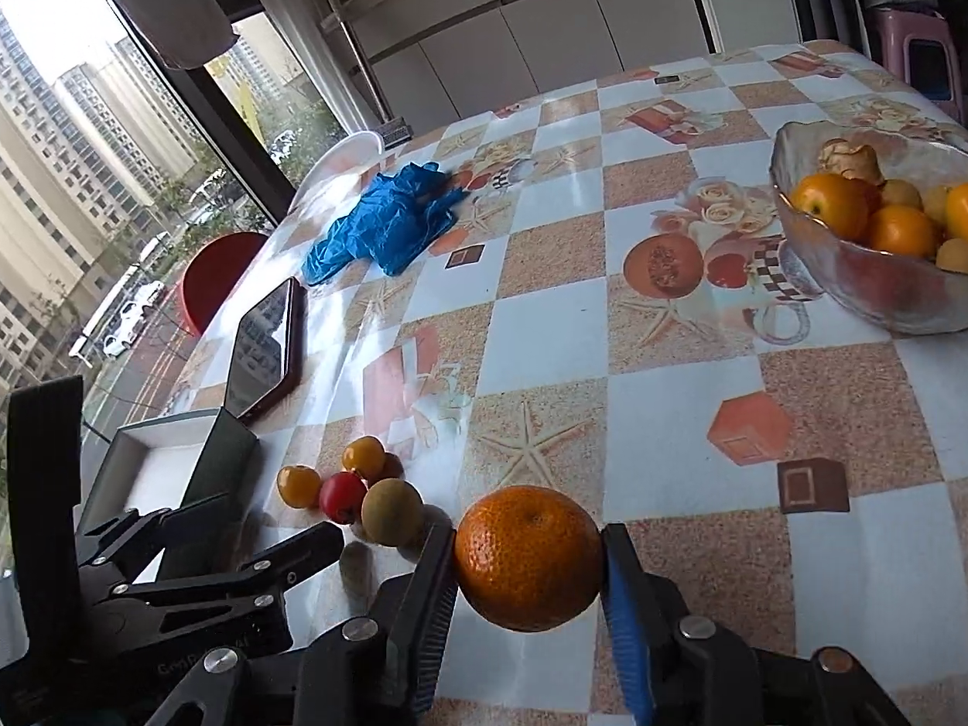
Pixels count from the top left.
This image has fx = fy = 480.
Suppose the small orange fruit at (527, 546) stays put and the small glossy red tomato at (342, 493) is blown toward it. Would the small glossy red tomato at (342, 493) drift to the right in the photo? Yes
Suppose a gust pushed the small orange fruit at (527, 546) leftward in the camera's view. Would that bring it nearer to the small glossy red tomato at (342, 493) side to side? Yes
Sorting items by how far they are from the camera, closest first, does the small orange fruit at (527, 546) come after the small glossy red tomato at (342, 493)? No
Were the two exactly the same model, which would appear tinier in this gripper's view, the small glossy red tomato at (342, 493) or the small orange fruit at (527, 546)? The small glossy red tomato
